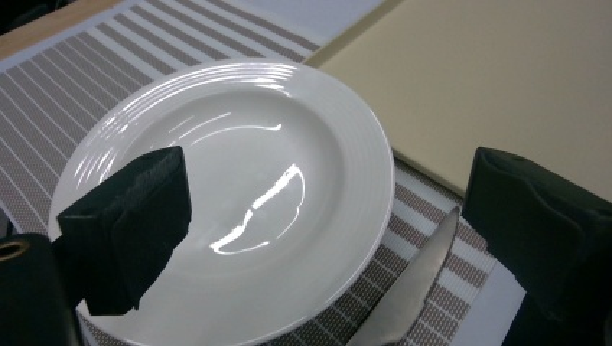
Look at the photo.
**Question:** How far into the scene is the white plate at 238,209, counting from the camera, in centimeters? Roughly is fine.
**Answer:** 21 cm

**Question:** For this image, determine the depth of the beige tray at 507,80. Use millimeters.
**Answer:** 274 mm

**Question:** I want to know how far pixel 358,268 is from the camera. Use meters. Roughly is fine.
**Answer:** 0.16 m

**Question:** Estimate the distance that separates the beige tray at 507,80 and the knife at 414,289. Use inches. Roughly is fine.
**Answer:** 8 in

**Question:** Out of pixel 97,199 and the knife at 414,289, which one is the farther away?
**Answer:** the knife at 414,289

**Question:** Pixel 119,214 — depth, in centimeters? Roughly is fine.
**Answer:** 6 cm

